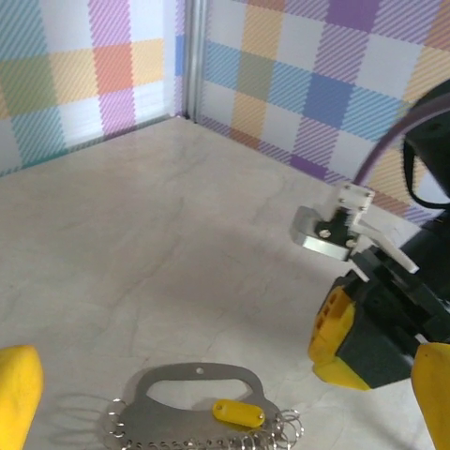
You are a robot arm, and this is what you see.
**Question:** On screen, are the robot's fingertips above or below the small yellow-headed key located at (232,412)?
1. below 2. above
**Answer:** 2. above

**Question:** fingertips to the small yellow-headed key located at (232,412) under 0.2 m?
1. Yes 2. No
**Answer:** 2. No

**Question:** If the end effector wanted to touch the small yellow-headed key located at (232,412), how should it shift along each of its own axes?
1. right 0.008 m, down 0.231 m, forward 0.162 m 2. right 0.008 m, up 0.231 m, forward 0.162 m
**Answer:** 1. right 0.008 m, down 0.231 m, forward 0.162 m

